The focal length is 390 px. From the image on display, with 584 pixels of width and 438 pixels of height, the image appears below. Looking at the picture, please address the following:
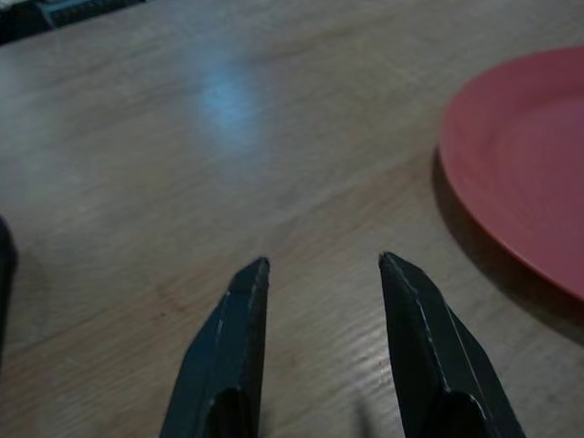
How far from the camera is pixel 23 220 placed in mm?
223

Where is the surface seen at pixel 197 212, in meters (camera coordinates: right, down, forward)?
(-0.051, -0.003, 0.213)

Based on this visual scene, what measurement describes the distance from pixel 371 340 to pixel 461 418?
94mm

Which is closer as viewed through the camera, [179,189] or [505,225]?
[505,225]

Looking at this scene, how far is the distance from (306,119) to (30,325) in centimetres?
18.9

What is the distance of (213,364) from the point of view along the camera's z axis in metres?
0.07

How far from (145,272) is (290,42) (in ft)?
0.77

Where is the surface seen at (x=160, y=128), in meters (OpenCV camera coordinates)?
(-0.091, -0.063, 0.270)

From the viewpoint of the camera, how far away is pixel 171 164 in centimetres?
24.3

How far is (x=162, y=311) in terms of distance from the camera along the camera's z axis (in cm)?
17.7

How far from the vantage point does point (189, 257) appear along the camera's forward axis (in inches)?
7.68

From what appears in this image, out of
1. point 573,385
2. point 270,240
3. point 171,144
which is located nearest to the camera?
point 573,385

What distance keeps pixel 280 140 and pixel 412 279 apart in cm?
17.2

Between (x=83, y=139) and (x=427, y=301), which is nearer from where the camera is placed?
(x=427, y=301)

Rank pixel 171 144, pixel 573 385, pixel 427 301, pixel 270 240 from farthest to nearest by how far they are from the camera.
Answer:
pixel 171 144 → pixel 270 240 → pixel 573 385 → pixel 427 301

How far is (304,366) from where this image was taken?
15.2 centimetres

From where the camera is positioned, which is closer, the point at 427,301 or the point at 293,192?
the point at 427,301

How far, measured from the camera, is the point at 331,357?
6.05 inches

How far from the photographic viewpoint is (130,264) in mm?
196

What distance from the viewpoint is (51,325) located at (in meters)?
0.18

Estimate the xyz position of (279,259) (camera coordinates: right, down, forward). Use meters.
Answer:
(-0.006, 0.020, 0.187)

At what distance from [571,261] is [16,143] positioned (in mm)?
337

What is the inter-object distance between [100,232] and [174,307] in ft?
0.23
